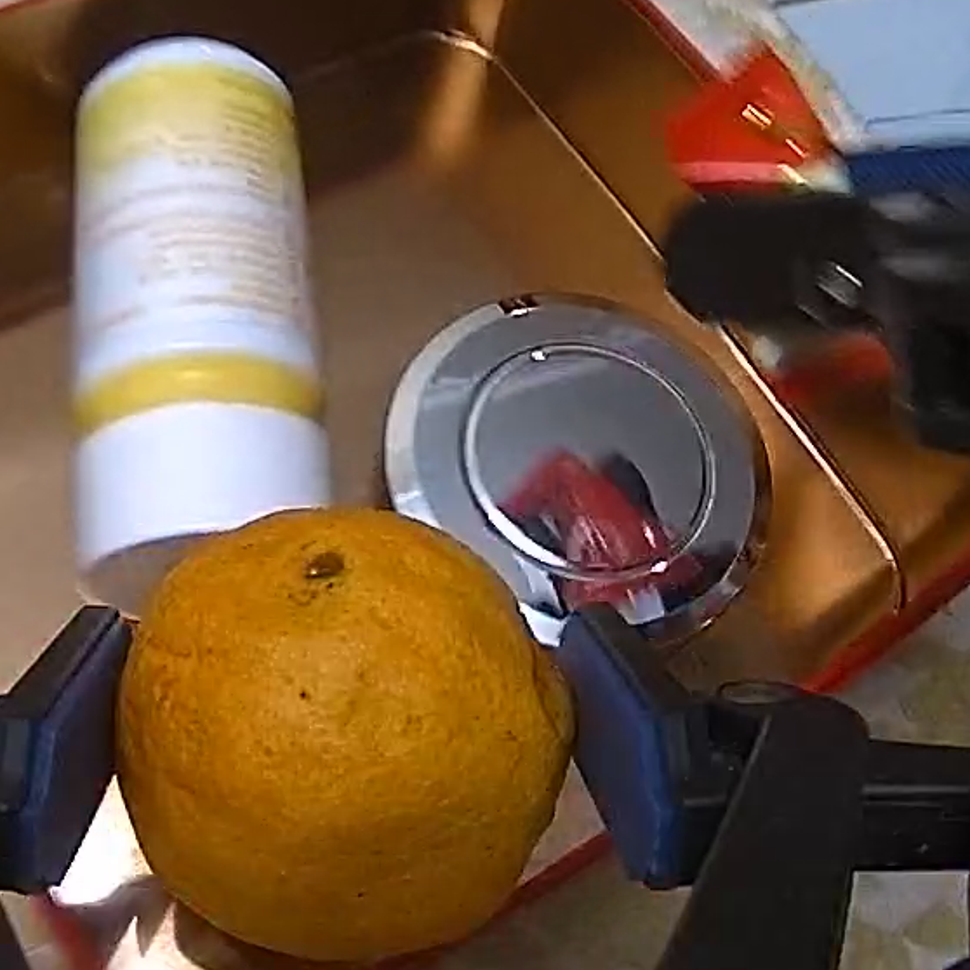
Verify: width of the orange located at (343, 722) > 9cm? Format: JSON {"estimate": false}
